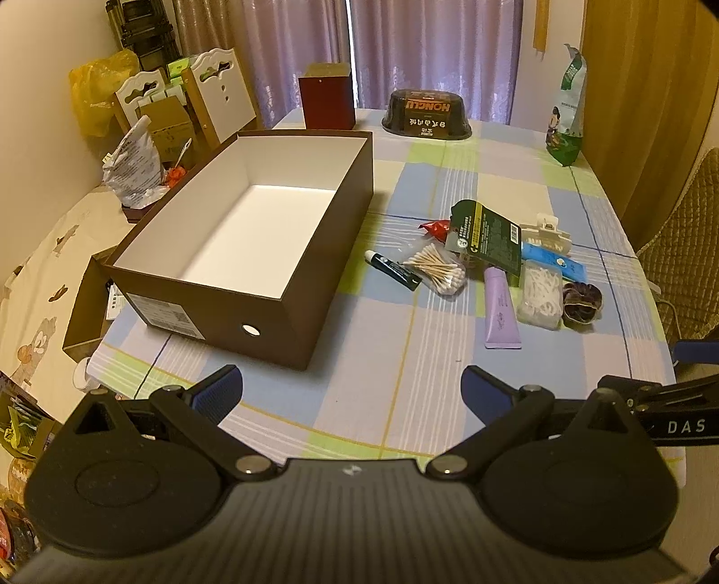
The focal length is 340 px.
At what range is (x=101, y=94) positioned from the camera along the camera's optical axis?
38.25 inches

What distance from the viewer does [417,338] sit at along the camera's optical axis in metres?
0.367

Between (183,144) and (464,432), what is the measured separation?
1347mm

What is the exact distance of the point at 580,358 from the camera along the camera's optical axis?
327 mm

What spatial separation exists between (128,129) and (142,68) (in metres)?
0.570

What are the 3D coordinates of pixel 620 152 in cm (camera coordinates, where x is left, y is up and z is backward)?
(-76.8, 38.8, -67.9)

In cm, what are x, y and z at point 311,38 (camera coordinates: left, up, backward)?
(21.6, 125.7, -134.6)

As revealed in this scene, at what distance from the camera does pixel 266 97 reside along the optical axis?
5.316 ft

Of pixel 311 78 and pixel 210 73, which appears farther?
pixel 210 73

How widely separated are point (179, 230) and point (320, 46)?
1485 mm

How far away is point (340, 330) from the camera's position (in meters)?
0.380

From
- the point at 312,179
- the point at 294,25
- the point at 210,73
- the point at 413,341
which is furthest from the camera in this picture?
the point at 294,25

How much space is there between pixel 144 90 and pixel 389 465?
174.3 centimetres

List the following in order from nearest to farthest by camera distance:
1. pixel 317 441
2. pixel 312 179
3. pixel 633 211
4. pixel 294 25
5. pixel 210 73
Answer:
pixel 317 441, pixel 312 179, pixel 633 211, pixel 210 73, pixel 294 25

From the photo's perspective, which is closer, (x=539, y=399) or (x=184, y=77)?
(x=539, y=399)

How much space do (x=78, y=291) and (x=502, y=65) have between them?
1.854 m

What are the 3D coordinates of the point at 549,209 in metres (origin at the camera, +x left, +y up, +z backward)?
(-0.349, 0.139, -0.514)

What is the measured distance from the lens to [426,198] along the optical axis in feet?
1.774

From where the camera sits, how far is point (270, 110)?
1675mm

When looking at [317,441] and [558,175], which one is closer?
[317,441]

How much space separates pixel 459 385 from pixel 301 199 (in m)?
0.393

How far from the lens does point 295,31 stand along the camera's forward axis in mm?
1315

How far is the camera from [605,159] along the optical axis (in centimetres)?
71.9
